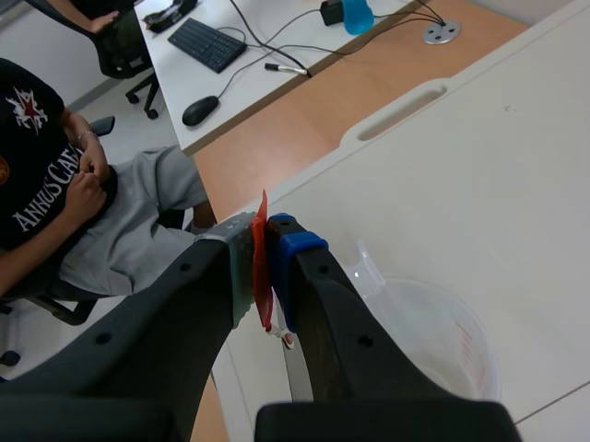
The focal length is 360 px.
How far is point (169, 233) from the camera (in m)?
1.036
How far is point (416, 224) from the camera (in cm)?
30.3
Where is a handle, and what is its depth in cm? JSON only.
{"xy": [382, 122], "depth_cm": 38.8}
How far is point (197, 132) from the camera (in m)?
0.884
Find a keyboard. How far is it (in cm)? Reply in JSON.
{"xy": [206, 43], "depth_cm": 109.9}
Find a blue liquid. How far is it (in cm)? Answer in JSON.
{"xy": [359, 18], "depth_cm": 83.6}
